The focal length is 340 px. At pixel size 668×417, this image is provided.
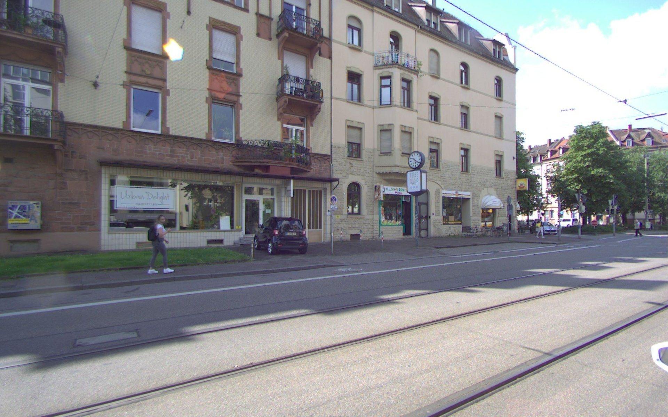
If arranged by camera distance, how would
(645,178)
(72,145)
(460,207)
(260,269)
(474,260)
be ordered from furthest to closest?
(645,178) → (460,207) → (72,145) → (474,260) → (260,269)

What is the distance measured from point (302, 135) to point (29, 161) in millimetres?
12267

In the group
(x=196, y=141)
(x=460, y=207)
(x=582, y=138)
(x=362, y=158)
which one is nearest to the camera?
(x=196, y=141)

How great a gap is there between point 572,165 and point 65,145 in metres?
48.8

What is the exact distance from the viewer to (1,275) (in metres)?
8.38

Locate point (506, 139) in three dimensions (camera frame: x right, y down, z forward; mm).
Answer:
(16017, -6515, 32216)

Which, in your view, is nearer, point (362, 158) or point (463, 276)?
point (463, 276)

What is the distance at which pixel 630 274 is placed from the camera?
29.9 feet

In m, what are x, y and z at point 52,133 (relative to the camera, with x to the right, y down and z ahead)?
(-11.22, -2.95, 13.50)

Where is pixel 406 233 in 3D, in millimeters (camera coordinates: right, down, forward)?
(4982, 1532, 24383)

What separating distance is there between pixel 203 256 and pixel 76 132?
7.95m

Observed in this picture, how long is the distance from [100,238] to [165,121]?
18.6 feet

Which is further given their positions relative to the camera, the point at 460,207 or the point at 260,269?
the point at 460,207

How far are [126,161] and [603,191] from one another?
50205 millimetres

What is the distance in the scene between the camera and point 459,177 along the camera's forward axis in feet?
92.1

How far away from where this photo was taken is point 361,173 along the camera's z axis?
73.0 ft

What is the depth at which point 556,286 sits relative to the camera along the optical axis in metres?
7.51

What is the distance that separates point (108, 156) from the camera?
1451cm

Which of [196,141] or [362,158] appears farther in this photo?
[362,158]

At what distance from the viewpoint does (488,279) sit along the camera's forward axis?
8425 millimetres

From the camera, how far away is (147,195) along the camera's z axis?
15.3 m

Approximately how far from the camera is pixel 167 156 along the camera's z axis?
15.8 meters

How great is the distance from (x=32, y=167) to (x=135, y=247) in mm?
4649
